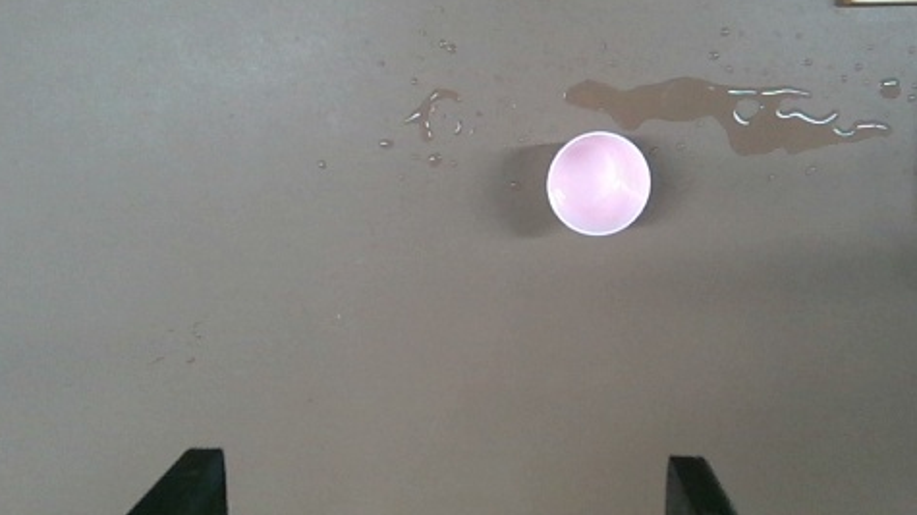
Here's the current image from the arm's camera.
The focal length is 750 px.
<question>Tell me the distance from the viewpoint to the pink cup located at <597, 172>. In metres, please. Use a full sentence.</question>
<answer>Relative to the camera, the pink cup located at <597, 172> sits at a depth of 0.608m.</answer>
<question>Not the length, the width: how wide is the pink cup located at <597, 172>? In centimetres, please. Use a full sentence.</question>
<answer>Measured across, the pink cup located at <597, 172> comes to 8.1cm.</answer>
